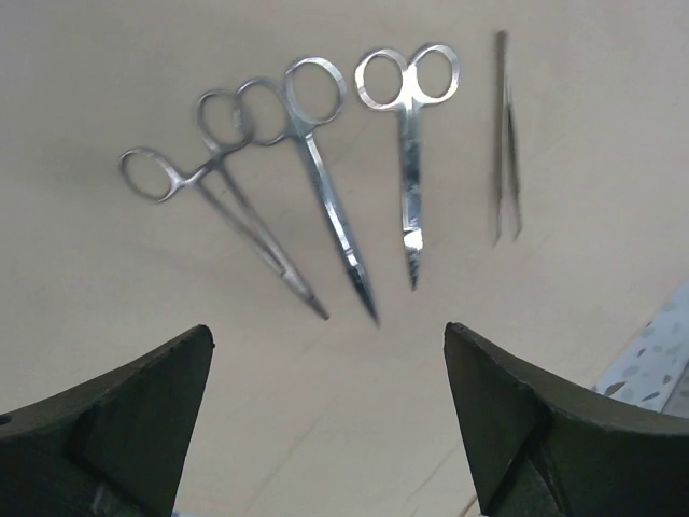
Q: Is the spot at pixel <665, 33> more than 17 centimeters from where the picture was taken? (Y/N)
A: Y
Q: Work out how far the spot at pixel <130, 497> is from the camera's viewpoint. Tell me briefly.
A: The depth is 9.1 centimeters.
Q: Can you tell me whether the spot at pixel <598, 241> or the spot at pixel <673, 407> is closer to the camera? Tell me briefly.
A: That's the spot at pixel <598, 241>.
Q: Which one is farther, camera-wise: the spot at pixel <334, 16> or the spot at pixel <419, 199>? Tell me briefly.
A: The spot at pixel <419, 199> is further.
Q: Let me know the depth of the spot at pixel <200, 164>. Tell me briefly.
A: Looks like 20.6 centimeters.
Q: Calculate the distance from the spot at pixel <598, 241> to the spot at pixel <419, 199>. Tell me briefly.
A: roughly 13.0 centimeters
Q: From the spot at pixel <334, 16>, how far is the spot at pixel <665, 33>? Tell me briefly.
A: Close to 17.8 centimeters.
